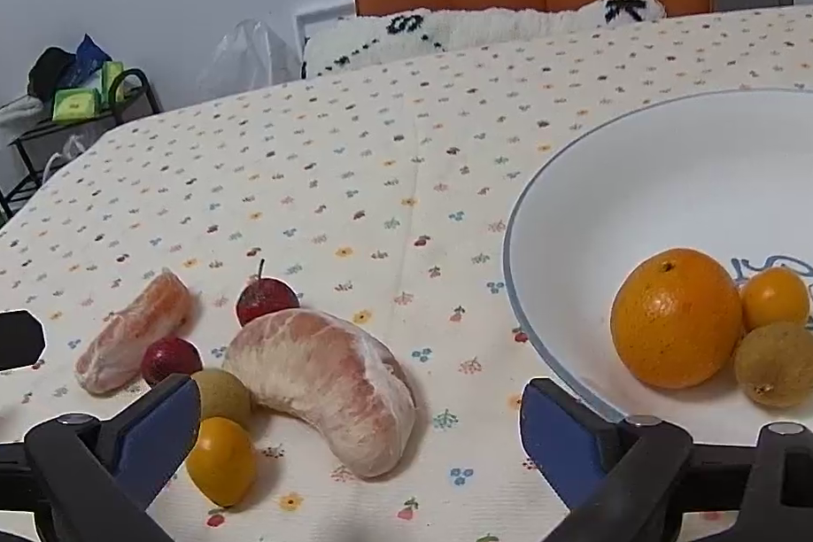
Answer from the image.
If the camera were pointing due south, would the brownish fruit @ (x=780, y=361) be east or west of the small yellow fruit @ (x=222, y=459)?
1. east
2. west
Answer:
2. west
A tight bounding box around the brownish fruit @ (x=780, y=361) must grow to also include the curved peeled pomelo segment. Which side edge has to be pushed outward, the right or left one?
1. right
2. left
Answer:
2. left
For a person standing where the camera is and facing the same way, which hand, right or left, is nearer to the white plate @ (x=783, y=138)?
1. right
2. left
Answer:
1. right
